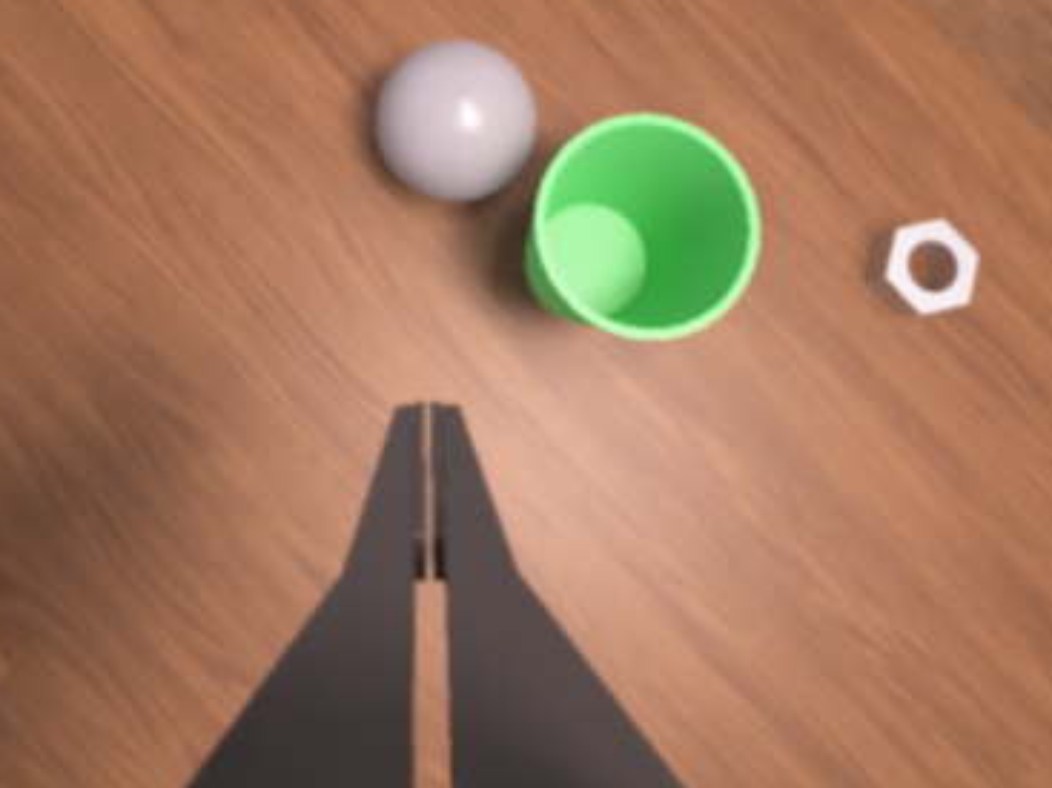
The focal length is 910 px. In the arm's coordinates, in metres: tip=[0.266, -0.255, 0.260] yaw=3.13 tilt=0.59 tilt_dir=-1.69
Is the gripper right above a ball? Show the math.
Ball: at (457, 121)
Where the gripper would land: (387, 407)
Error right in the image ≈ 0.026 m
Error up in the image ≈ 0.109 m
Image right, in the arm's axes = (cos(yaw), sin(yaw)) = (cos(3.13), sin(3.13)) = (-1.000, 0.012)
Image up, in the arm's axes = (-sin(yaw), cos(yaw)) = (-0.012, -1.000)
Move = error right × image right + error up × image up = 0.026 × (-1.000, 0.012) + 0.109 × (-0.012, -1.000) = (-0.027, -0.109) m
Goal = tip + move = (0.266, -0.255) + (-0.027, -0.109) = (0.239, -0.364) m
Distance to move = √((-0.027)² + (-0.109)²) = 0.112 m
Lined up (within 0.02 m)? 0.112 ≥ 0.02, so no
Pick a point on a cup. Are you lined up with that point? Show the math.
Cup: at (643, 230)
Where the gripper would land: (387, 407)
Error right in the image ≈ 0.114 m
Error up in the image ≈ 0.076 m
Image right, in the arm's axes = (cos(yaw), sin(yaw)) = (cos(3.13), sin(3.13)) = (-1.000, 0.012)
Image up, in the arm's axes = (-sin(yaw), cos(yaw)) = (-0.012, -1.000)
Move = error right × image right + error up × image up = 0.114 × (-1.000, 0.012) + 0.076 × (-0.012, -1.000) = (-0.115, -0.075) m
Goal = tip + move = (0.266, -0.255) + (-0.115, -0.075) = (0.151, -0.330) m
Distance to move = √((-0.115)² + (-0.075)²) = 0.137 m
Lined up (within 0.02 m)? 0.137 ≥ 0.02, so no
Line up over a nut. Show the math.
Nut: at (941, 265)
Where the gripper would land: (387, 407)
Error right in the image ≈ 0.254 m
Error up in the image ≈ 0.061 m
Image right, in the arm's axes = (cos(yaw), sin(yaw)) = (cos(3.13), sin(3.13)) = (-1.000, 0.012)
Image up, in the arm's axes = (-sin(yaw), cos(yaw)) = (-0.012, -1.000)
Move = error right × image right + error up × image up = 0.254 × (-1.000, 0.012) + 0.061 × (-0.012, -1.000) = (-0.255, -0.058) m
Goal = tip + move = (0.266, -0.255) + (-0.255, -0.058) = (0.011, -0.313) m
Distance to move = √((-0.255)² + (-0.058)²) = 0.262 m
Lined up before the move (within 0.02 m)? 0.262 ≥ 0.02, so no
